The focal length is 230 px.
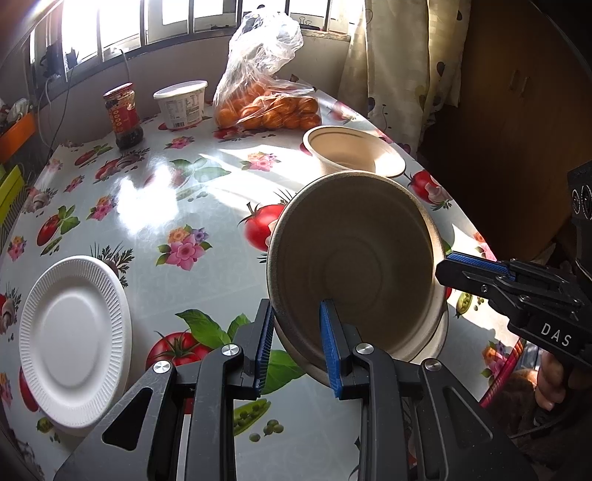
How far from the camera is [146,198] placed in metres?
0.251

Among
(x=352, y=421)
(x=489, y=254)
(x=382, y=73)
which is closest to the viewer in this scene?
(x=352, y=421)

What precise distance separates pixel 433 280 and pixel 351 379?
112 millimetres

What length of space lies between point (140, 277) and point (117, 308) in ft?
0.152

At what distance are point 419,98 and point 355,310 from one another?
56.0 centimetres

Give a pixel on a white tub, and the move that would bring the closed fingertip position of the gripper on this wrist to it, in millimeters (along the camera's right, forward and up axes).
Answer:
(181,104), offset (-221, 210, 318)

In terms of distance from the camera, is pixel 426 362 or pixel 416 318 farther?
pixel 416 318

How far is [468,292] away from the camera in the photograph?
0.111 m

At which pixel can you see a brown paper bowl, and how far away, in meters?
(355, 259), 0.164 meters

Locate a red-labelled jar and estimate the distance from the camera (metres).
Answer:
(124,115), 0.291 metres

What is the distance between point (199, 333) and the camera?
0.163m

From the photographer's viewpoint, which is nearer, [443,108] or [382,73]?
[382,73]

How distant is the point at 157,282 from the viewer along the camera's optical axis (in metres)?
0.184

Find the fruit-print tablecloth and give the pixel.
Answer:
[167,185]

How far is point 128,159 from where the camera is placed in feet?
1.034

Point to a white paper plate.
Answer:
[74,340]

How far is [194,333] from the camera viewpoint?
0.162m

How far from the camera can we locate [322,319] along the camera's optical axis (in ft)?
0.364

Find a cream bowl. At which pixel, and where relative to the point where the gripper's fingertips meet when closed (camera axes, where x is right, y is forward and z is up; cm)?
[355, 152], offset (9.0, 17.4, 17.6)

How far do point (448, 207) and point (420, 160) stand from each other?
53.0cm

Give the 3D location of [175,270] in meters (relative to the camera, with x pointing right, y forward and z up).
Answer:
(-0.112, 0.194, -0.021)

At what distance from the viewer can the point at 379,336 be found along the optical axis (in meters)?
0.143

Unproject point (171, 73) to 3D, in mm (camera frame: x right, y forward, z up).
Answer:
(-349, 429, 496)
